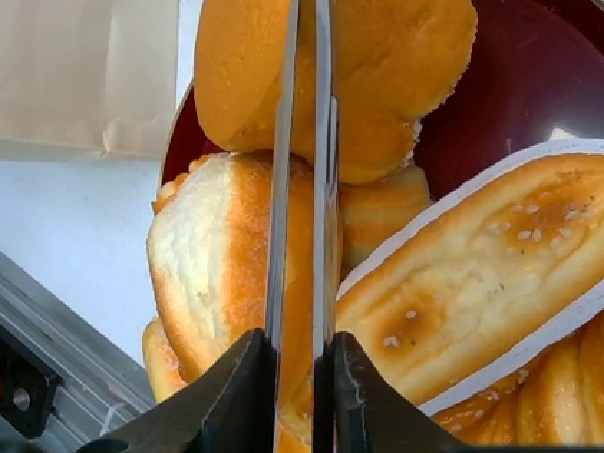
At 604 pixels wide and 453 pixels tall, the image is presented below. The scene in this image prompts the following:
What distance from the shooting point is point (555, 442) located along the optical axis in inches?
8.69

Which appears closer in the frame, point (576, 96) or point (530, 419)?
point (530, 419)

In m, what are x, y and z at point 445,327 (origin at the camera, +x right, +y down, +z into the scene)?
(0.056, 0.040, 0.215)

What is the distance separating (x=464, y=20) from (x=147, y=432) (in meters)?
0.193

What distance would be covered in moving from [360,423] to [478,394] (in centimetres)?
19.6

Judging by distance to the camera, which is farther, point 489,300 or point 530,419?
point 530,419

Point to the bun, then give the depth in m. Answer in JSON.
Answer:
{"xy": [380, 29], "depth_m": 0.202}

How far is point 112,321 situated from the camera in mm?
438

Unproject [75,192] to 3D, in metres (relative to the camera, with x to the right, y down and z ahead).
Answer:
(-0.179, -0.026, 0.454)

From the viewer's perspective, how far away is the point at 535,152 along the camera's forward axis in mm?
203

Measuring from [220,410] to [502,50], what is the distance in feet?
0.866

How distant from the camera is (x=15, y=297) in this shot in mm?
507

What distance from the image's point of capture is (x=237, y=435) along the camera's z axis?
0.086m

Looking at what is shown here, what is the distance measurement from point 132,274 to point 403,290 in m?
0.263

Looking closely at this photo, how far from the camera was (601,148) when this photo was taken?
0.637 feet

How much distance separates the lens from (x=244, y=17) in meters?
0.215

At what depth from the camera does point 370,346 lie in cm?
23.3

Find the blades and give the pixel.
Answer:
(281, 187)

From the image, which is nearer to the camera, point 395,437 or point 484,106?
point 395,437
